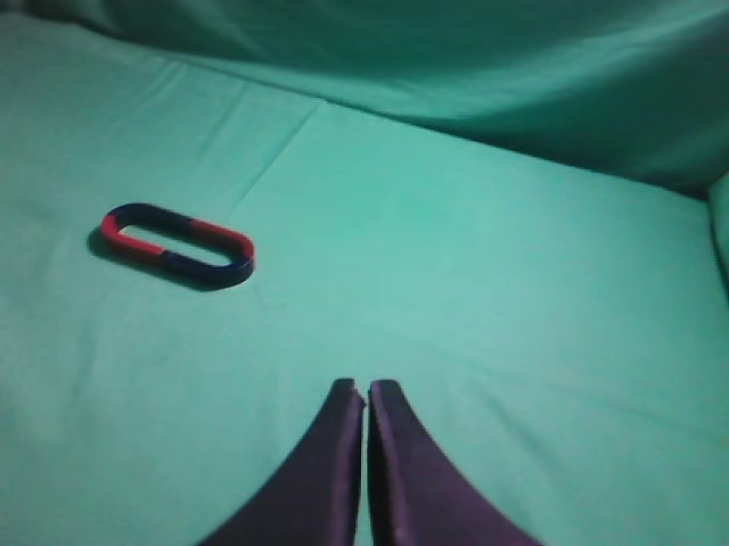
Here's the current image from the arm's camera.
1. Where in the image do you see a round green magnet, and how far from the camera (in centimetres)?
not in frame
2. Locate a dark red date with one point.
not in frame
3. Where in the image do you see any magnet, and how far from the camera (in centimetres)?
x=211, y=270, 53.3 centimetres
